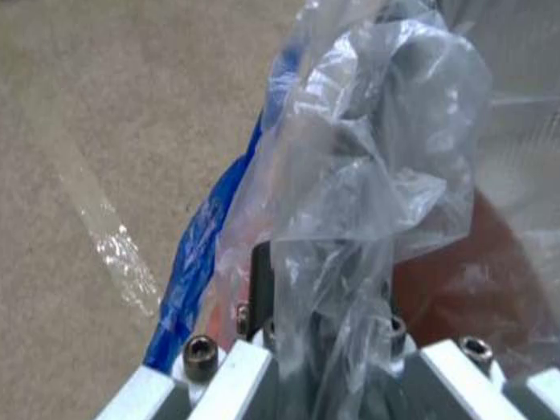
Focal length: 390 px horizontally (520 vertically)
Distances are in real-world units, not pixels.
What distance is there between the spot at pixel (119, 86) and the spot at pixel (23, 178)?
0.206 m
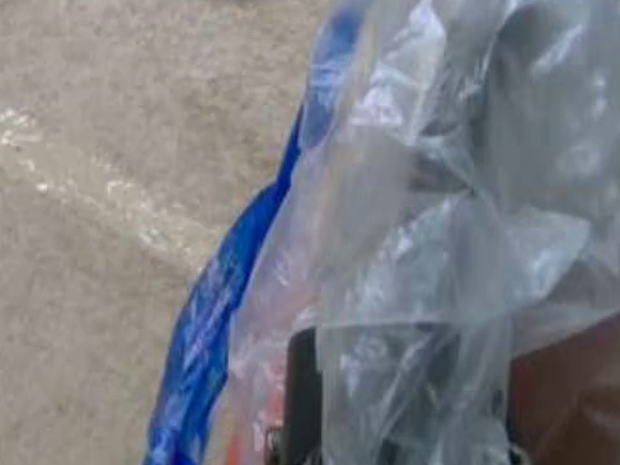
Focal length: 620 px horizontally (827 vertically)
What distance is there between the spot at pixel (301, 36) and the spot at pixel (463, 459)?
0.549 m
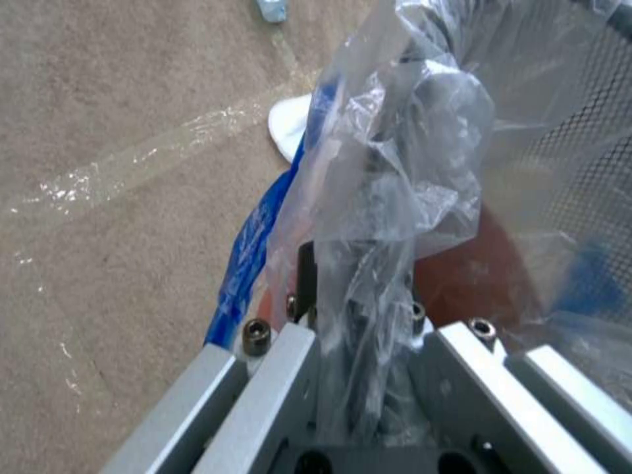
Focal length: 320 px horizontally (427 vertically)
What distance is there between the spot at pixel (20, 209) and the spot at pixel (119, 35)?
0.243 m
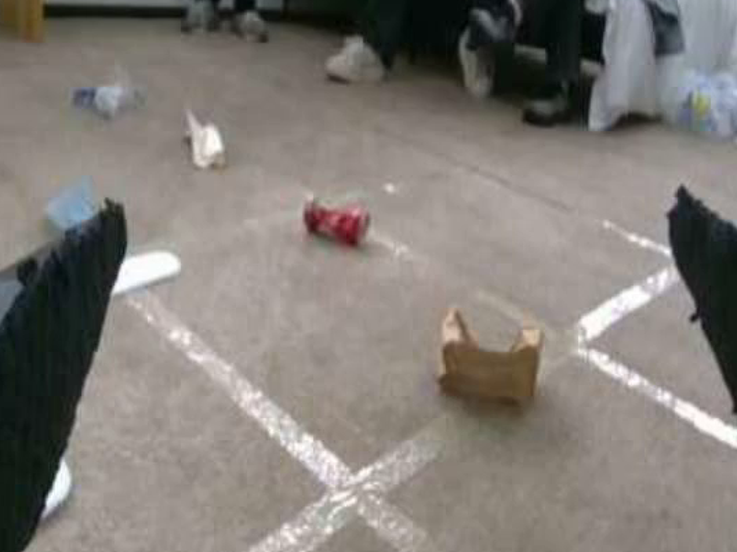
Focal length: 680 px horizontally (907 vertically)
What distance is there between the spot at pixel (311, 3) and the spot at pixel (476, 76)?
1.413 m
